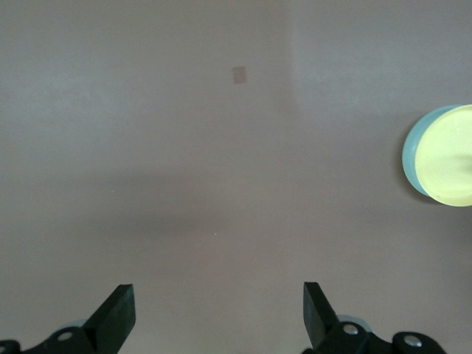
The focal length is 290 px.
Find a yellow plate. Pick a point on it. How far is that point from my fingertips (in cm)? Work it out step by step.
Where the fingertips would meet: at (220, 288), depth ≈ 16.4 cm
Yellow plate: at (443, 158), depth ≈ 53.6 cm
Ahead = object depth - fingertip depth = 53.6 - 16.4 = 37.2 cm
Right of the fingertips ≈ 39.9 cm
Down from the fingertips ≈ -10.4 cm
Distance = √(ahead² + right² + down²) = √(37.2² + 39.9² + (-10.4)²) = 55.5 cm
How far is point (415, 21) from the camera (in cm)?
50.3
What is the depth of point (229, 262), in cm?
60.7
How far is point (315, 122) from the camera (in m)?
0.543
